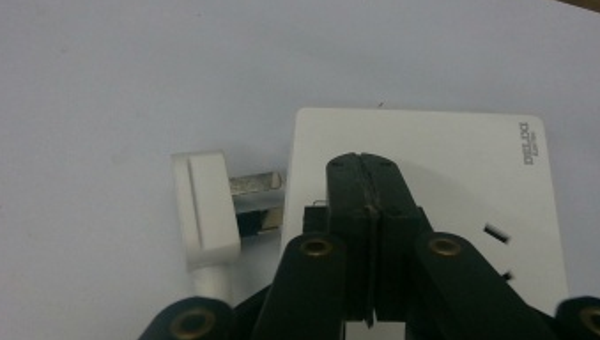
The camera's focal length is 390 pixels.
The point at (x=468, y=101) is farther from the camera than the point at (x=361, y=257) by 0.075 m.
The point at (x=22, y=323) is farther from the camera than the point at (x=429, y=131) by 0.021 m.
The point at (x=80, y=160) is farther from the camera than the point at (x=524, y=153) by 0.044 m.
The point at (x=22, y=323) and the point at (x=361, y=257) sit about 0.135 m from each other.
